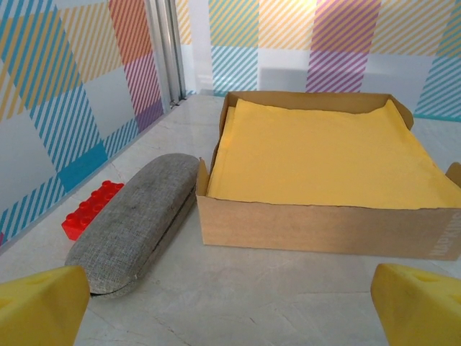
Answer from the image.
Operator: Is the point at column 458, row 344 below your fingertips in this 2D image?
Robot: Yes
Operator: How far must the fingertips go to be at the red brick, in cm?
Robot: 20.4 cm
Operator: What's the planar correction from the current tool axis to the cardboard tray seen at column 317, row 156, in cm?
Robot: Right 9.5 cm and down 4.0 cm
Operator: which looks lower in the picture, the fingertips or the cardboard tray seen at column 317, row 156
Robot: The fingertips
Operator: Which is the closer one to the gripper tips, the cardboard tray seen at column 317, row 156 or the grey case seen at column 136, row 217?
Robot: The grey case
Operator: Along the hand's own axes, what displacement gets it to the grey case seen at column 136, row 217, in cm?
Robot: Left 7.2 cm, down 5.7 cm and forward 11.9 cm
